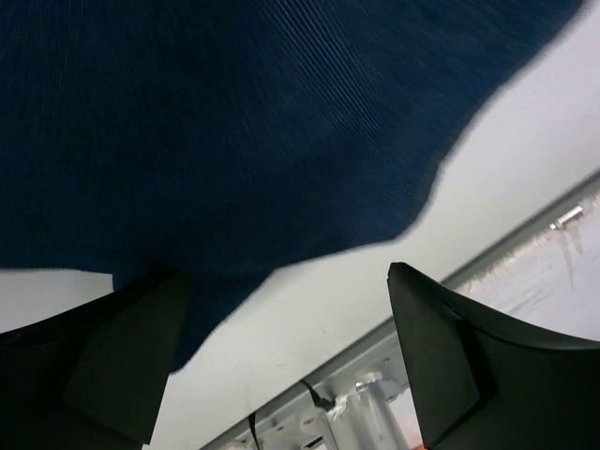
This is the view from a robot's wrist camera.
What's the z-distance of the spot at pixel <472, 400> from the camera?
Answer: That's 7.8cm.
i need the depth for the spot at pixel <332, 411>
Answer: 31.2cm or so.
Give me the range from the camera to the spot at pixel <574, 228>.
Answer: I'd estimate 28.0cm.
depth of the spot at pixel <497, 397>
Answer: About 6.8cm from the camera.
